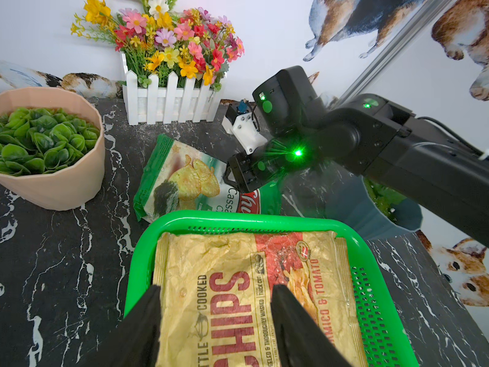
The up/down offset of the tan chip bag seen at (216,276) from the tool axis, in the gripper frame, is 14 centimeters down.
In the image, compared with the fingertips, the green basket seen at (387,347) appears lower.
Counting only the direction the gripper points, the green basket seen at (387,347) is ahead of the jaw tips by 10 centimeters.
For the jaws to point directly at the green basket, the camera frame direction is down.
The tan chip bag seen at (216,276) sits 19 centimeters from the gripper's fingertips.
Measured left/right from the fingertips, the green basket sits 24 centimeters to the right.
